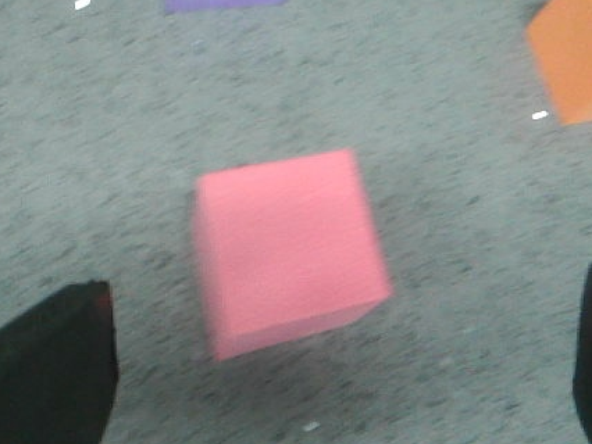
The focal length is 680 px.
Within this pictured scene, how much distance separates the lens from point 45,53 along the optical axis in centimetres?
31.5

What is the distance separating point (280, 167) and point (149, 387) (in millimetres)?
103

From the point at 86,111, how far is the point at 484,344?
206 millimetres

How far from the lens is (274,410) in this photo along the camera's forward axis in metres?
0.285

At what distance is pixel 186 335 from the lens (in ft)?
0.945

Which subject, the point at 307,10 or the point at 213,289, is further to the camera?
the point at 307,10

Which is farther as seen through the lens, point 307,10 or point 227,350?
point 307,10

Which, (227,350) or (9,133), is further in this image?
(9,133)

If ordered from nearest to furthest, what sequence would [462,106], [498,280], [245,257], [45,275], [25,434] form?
[25,434], [245,257], [45,275], [498,280], [462,106]

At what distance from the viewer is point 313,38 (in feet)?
1.117

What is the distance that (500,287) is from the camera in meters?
0.317

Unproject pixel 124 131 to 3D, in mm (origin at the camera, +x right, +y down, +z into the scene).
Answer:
(-77, -41, 310)

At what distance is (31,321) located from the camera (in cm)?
9.1

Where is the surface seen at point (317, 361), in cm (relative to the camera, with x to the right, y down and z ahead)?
(0.9, 5.8, 29.3)

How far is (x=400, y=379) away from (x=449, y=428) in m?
0.028

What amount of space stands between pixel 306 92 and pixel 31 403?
263mm

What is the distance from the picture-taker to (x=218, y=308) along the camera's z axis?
0.250 m

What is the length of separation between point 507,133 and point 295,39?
11.9 centimetres

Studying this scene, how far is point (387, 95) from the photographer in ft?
1.109

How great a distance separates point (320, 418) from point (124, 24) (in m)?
0.201

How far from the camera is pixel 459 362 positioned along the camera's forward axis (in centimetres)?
30.3

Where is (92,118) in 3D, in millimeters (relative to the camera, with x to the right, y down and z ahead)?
(-91, -46, 310)

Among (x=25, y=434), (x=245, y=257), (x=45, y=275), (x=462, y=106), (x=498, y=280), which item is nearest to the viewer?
(x=25, y=434)
